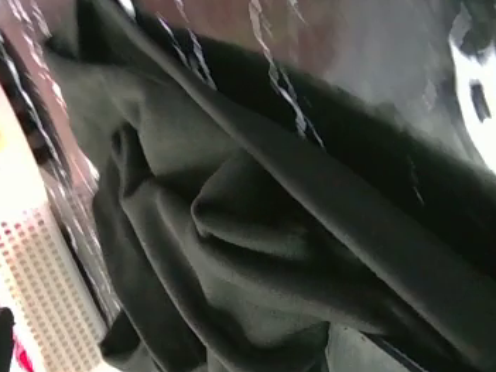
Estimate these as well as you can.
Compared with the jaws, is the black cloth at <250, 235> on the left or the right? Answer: right
